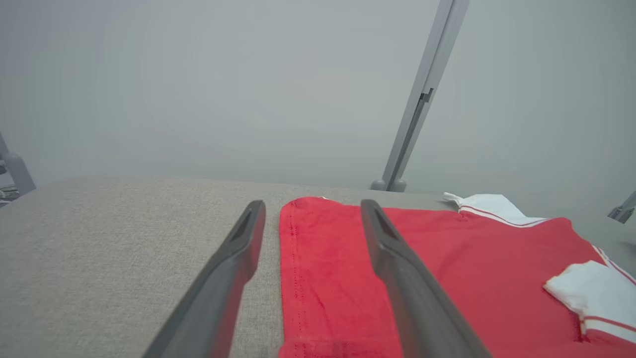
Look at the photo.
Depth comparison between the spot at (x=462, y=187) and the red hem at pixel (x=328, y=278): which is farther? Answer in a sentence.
Between the spot at (x=462, y=187) and the red hem at pixel (x=328, y=278), the more distant from the lens is the spot at (x=462, y=187).
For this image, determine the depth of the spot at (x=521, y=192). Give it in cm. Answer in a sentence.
Relative to the camera, the spot at (x=521, y=192) sits at a depth of 80.0 centimeters.
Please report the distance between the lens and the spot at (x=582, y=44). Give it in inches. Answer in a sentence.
From where the picture was taken, the spot at (x=582, y=44) is about 22.3 inches away.
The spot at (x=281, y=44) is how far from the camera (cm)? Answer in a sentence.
The range from the camera to the spot at (x=281, y=44) is 49.7 centimeters.
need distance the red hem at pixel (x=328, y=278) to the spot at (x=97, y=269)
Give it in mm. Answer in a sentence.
As the crow flies, the red hem at pixel (x=328, y=278) to the spot at (x=97, y=269) is 199 millimeters.
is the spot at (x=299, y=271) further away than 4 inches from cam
yes
